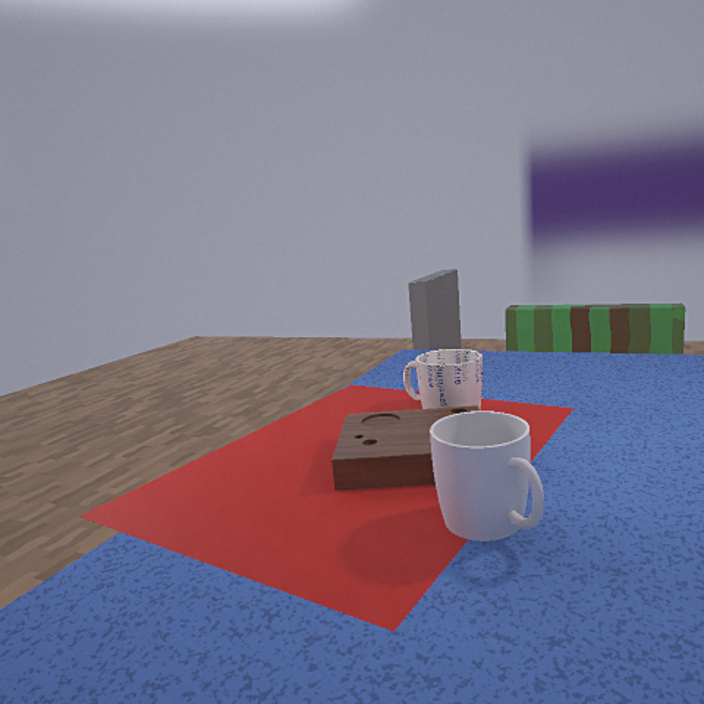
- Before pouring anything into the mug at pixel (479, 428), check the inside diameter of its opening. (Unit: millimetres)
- 87 mm
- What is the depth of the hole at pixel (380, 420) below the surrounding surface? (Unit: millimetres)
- 4 mm
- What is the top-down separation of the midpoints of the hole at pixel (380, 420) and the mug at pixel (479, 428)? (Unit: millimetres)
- 224 mm
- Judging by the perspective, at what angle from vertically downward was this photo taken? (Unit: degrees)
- 77°
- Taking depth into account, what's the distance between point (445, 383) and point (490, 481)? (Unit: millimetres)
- 300 mm
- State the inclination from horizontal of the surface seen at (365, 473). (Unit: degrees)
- 90°
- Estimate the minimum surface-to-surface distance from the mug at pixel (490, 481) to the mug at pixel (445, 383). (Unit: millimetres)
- 205 mm
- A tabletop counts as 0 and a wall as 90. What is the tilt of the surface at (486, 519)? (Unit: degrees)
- 81°
